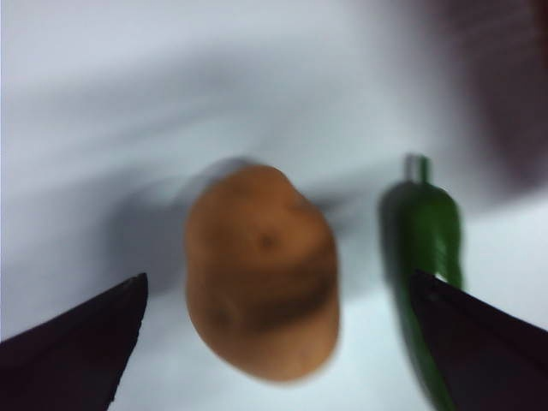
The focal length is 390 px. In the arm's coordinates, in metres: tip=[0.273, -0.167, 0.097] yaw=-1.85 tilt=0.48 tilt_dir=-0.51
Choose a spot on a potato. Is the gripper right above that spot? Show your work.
Potato: pixel (261, 271)
Where the gripper would land: (274, 279)
Error right in the picture ≈ -0.005 m
Error up in the picture ≈ 0.004 m
Picture right, in the arm's axes = (cos(yaw), sin(yaw)) = (cos(-1.85), sin(-1.85)) = (-0.276, -0.961)
Picture up, in the arm's axes = (-sin(yaw), cos(yaw)) = (0.961, -0.276)
Move = error right * picture right + error up * picture up = -0.005 * (-0.276, -0.961) + 0.004 * (0.961, -0.276) = (0.005, 0.004) m
Goal = tip + move = (0.273, -0.167) + (0.005, 0.004) = (0.278, -0.163) m
Length of the move = sqrt(0.005^2 + 0.004^2) = 0.006 m
Lined up (within 0.02 m)? 0.006 < 0.02, so yes
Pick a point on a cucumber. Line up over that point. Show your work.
Cucumber: pixel (431, 247)
Where the gripper would land: (274, 279)
Error right in the picture ≈ 0.081 m
Error up in the picture ≈ 0.013 m
Picture right, in the arm's axes = (cos(yaw), sin(yaw)) = (cos(-1.85), sin(-1.85)) = (-0.276, -0.961)
Picture up, in the arm's axes = (-sin(yaw), cos(yaw)) = (0.961, -0.276)
Move = error right * picture right + error up * picture up = 0.081 * (-0.276, -0.961) + 0.013 * (0.961, -0.276) = (-0.010, -0.081) m
Goal = tip + move = (0.273, -0.167) + (-0.010, -0.081) = (0.263, -0.248) m
Length of the move = sqrt((-0.010)^2 + (-0.081)^2) = 0.082 m
Lined up already (within 0.02 m)? 0.082 >= 0.02, so no
